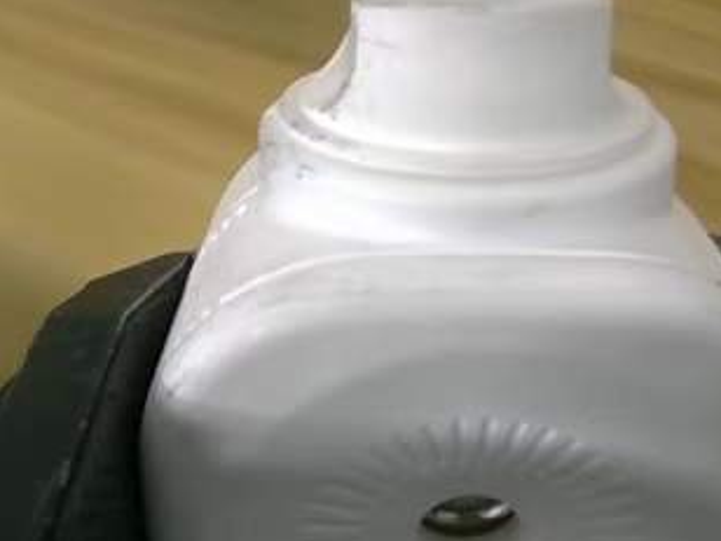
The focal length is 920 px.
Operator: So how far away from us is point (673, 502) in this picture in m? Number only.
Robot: 0.074
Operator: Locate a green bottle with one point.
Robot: No green bottle in this image
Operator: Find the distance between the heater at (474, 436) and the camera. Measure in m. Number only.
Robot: 0.071
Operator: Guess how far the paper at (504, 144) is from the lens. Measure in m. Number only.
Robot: Not in the image
